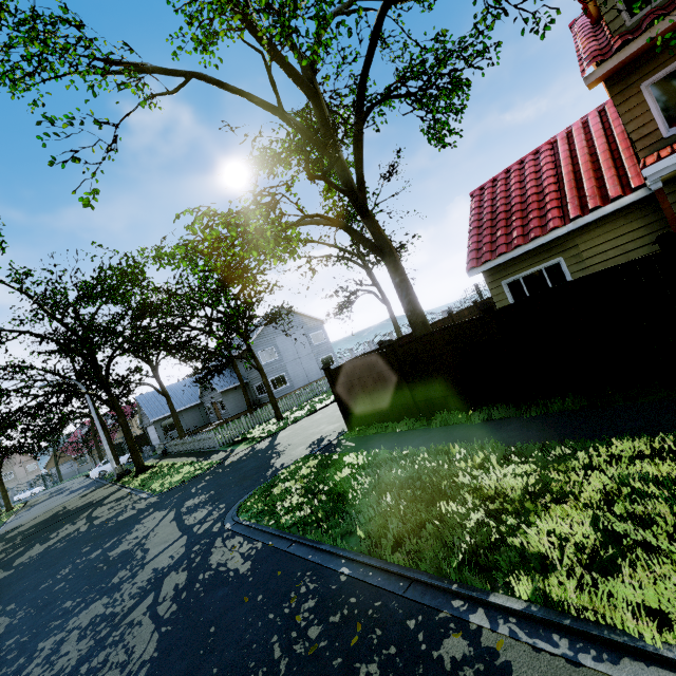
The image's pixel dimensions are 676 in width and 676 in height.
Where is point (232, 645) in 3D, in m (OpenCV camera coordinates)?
(-1.19, 3.48, 3.82)

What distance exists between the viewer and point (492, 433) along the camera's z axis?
20.9 ft

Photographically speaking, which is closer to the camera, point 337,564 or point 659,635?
point 659,635

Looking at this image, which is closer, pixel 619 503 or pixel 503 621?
pixel 503 621

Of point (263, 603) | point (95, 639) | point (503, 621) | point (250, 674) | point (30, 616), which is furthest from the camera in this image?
point (30, 616)

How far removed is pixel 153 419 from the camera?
3712 centimetres

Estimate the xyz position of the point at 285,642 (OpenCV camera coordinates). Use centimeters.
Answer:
(-55, 321, 356)

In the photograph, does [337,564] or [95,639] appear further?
[95,639]

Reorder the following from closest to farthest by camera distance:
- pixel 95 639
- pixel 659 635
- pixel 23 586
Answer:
1. pixel 659 635
2. pixel 95 639
3. pixel 23 586

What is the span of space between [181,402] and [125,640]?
126 ft

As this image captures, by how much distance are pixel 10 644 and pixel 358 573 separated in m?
6.95

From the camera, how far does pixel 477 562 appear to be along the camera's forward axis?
3.58 m

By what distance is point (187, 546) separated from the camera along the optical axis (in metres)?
7.23

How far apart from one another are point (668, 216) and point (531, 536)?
7428 millimetres

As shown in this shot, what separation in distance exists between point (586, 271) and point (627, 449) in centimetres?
827

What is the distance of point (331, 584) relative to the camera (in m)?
4.18

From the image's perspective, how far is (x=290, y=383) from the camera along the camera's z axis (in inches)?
1404

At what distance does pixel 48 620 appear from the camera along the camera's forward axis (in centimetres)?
644

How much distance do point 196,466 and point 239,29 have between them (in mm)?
17029

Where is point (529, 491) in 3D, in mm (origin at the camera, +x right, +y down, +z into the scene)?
(2422, 1941, 4270)

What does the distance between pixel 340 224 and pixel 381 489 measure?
9.58 meters

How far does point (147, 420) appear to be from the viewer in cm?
3956

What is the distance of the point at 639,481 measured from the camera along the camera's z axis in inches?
142
